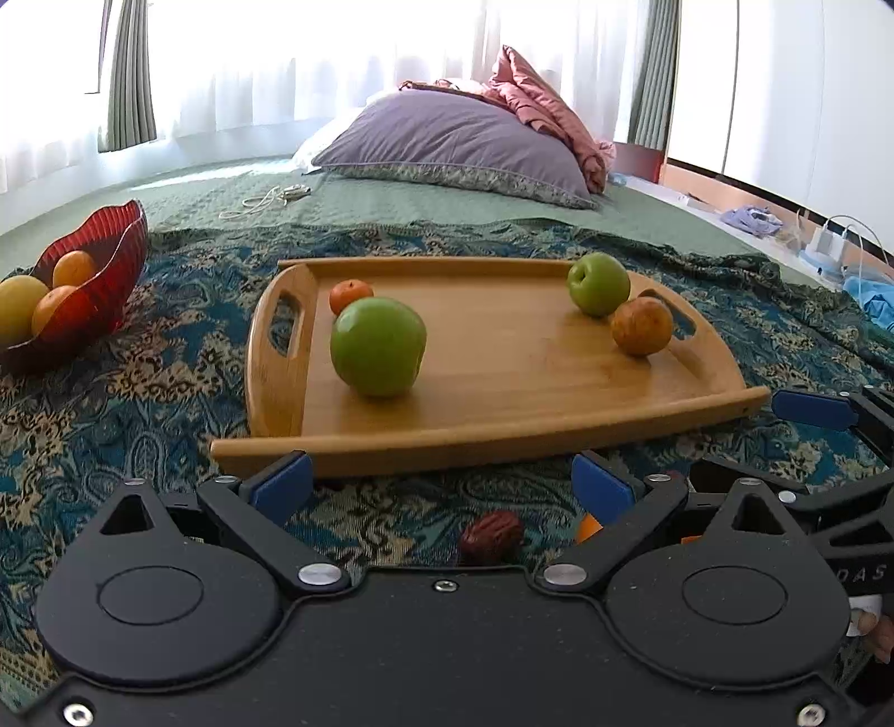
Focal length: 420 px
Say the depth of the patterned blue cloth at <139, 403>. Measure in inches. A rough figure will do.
9 inches
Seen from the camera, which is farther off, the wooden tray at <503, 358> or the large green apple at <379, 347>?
the wooden tray
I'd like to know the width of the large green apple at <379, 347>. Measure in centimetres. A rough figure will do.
5 centimetres
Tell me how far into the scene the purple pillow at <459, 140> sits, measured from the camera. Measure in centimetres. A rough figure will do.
88 centimetres
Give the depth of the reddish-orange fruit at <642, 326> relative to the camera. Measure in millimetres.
287 millimetres
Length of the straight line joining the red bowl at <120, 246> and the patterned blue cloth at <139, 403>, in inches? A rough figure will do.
5 inches
